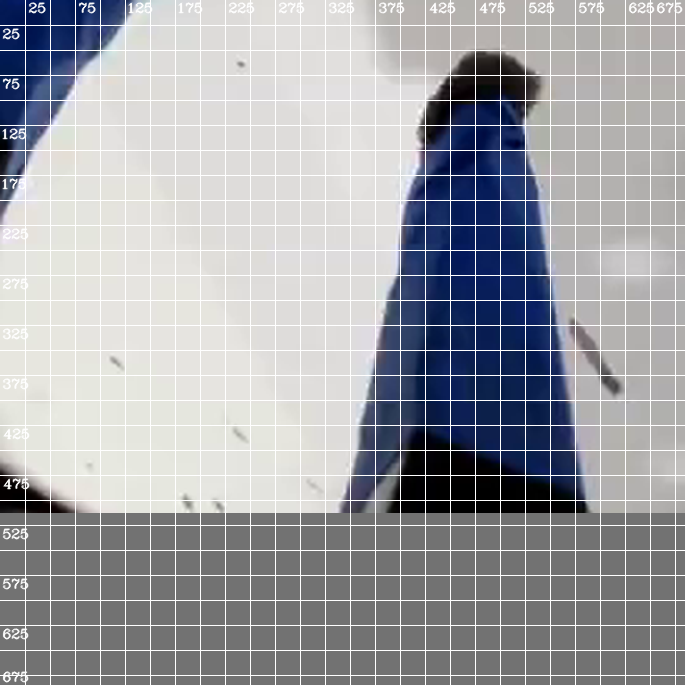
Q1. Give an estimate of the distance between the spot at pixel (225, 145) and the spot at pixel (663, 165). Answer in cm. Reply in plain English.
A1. Close to 8.7 cm.

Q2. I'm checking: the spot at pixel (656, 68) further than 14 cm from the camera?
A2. yes

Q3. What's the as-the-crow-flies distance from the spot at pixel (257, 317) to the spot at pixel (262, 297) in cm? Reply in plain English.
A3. ~0.5 cm

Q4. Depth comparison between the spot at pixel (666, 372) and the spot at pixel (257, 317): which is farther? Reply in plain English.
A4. The spot at pixel (257, 317) is deeper.

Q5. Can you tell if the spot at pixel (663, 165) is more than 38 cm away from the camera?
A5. no

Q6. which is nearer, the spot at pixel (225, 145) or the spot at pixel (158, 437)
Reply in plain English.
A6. Closer: the spot at pixel (225, 145)

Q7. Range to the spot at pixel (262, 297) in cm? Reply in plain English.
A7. It's roughly 25.2 cm from the lens.

